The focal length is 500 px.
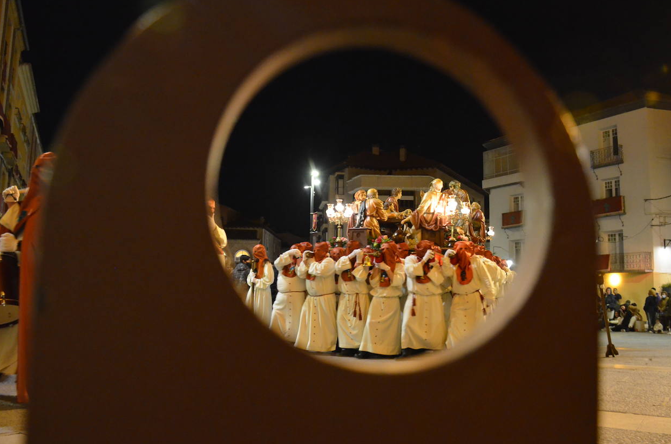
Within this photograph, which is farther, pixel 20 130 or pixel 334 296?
pixel 20 130

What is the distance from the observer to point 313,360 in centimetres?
116

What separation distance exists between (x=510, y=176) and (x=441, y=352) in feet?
111

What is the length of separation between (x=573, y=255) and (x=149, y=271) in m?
1.07

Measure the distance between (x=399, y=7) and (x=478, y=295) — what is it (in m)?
7.24

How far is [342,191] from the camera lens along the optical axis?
4172cm

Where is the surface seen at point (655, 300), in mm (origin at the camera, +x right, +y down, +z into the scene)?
(11810, 2912, 18312)

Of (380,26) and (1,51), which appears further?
(1,51)

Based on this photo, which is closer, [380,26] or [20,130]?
[380,26]

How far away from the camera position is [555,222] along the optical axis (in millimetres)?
1326

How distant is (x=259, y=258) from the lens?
442 inches

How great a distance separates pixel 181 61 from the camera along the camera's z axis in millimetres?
1165

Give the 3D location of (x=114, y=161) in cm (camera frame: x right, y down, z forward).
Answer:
(-50, -14, 114)

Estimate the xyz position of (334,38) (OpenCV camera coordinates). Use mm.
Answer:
(-3, -464, 1265)

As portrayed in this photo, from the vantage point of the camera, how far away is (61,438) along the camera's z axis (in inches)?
43.3

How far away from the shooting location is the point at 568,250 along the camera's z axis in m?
1.33

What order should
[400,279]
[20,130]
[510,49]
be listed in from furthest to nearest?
[20,130] → [400,279] → [510,49]

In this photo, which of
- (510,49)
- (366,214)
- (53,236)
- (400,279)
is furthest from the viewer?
(366,214)

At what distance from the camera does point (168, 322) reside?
1.13 m

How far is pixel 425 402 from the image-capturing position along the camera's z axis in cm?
120

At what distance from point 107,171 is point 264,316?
10.8m

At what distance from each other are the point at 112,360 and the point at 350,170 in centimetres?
3929

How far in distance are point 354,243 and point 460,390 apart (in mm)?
7780
